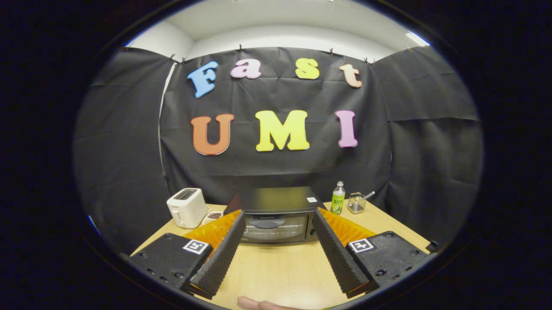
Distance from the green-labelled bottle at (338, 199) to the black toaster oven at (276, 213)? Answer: Around 341 millimetres
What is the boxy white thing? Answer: It looks like a white toaster.
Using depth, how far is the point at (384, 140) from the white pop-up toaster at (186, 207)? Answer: Around 1385 millimetres
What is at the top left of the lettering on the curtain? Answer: It is a blue letter F.
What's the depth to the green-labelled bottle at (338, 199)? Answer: Around 580 millimetres
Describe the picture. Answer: A fisheye view shows a two-jawed gripper over a wooden table with a black oven, a white appliance and a bottle, in front of a black curtain with colourful letters reading "Fast UMI".
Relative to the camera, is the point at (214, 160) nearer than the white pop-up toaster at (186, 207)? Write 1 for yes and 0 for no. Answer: 0
